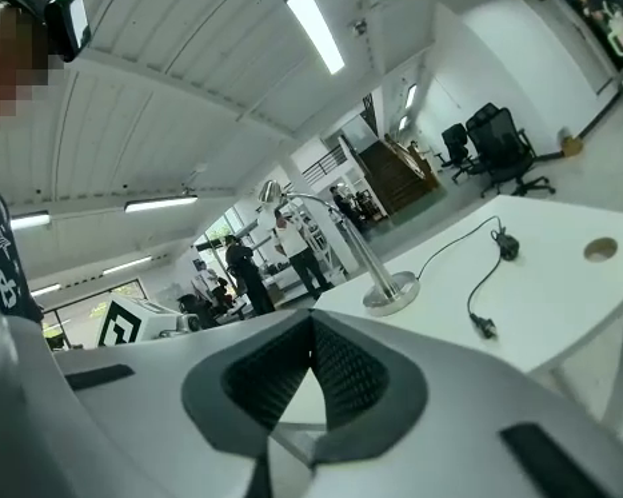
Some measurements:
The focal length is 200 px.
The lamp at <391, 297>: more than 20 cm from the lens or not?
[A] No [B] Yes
[B]
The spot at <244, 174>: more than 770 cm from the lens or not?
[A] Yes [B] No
[B]
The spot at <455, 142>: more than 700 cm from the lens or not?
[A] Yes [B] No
[B]
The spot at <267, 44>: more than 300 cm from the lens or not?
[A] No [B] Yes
[A]
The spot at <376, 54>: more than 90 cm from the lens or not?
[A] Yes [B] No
[A]
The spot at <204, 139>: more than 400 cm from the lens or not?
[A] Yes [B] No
[B]
